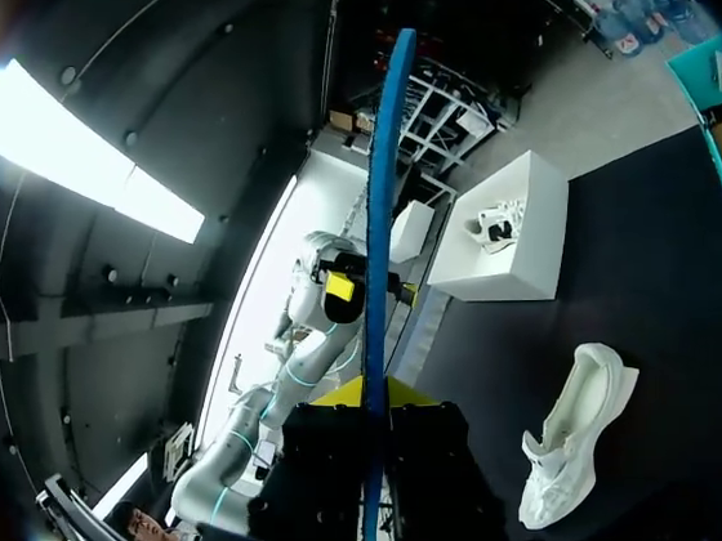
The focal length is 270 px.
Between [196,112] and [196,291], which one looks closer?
[196,112]

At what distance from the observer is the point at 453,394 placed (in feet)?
2.107

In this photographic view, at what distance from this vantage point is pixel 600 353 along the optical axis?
0.719 feet

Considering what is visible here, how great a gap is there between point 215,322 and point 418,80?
496.8 centimetres

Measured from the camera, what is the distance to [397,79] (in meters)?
0.075

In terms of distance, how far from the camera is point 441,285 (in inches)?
28.75

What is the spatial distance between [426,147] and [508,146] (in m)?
1.700

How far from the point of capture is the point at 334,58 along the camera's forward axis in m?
3.183

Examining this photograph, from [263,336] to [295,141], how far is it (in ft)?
12.309

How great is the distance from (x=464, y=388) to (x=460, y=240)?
0.450 metres

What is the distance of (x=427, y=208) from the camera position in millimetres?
1547

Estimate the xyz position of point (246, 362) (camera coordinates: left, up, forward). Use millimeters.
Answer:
(2095, -1653, 4419)

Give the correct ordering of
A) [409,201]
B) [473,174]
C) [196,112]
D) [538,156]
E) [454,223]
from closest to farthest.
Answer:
[538,156] → [454,223] → [196,112] → [473,174] → [409,201]

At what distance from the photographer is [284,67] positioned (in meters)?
3.031

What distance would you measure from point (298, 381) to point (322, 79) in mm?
4592

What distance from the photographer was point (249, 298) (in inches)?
180.39

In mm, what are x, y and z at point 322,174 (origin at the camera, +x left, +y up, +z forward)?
(737, 1830, 4912)

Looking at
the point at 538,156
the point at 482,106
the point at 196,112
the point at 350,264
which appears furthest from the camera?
the point at 482,106

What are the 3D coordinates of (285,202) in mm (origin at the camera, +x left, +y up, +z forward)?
(1396, 1248, 4760)

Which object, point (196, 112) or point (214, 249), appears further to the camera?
point (214, 249)

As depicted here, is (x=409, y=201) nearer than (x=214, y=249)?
Yes

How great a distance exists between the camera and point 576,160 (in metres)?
1.348

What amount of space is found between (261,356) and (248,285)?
50.52 inches
